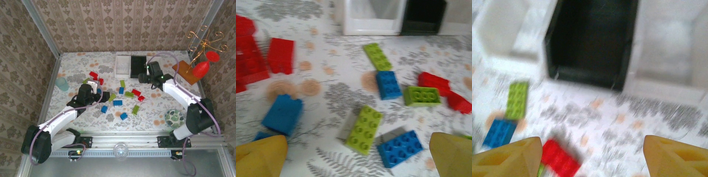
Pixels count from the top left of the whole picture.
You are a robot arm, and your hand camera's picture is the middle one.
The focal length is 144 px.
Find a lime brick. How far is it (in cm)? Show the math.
Location: (364, 129)
Edge pixels: (355, 150), (375, 109)
Apparent span = sqrt((375 - 355)**2 + (150 - 109)**2) = 46 px
Physical span ~ 6.3 cm
Distance = focal length * physical span / apparent span = 144 * 6.3 / 46 = 19.7 cm
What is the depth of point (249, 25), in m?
0.212
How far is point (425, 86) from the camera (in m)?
0.276
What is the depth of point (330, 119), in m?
0.209
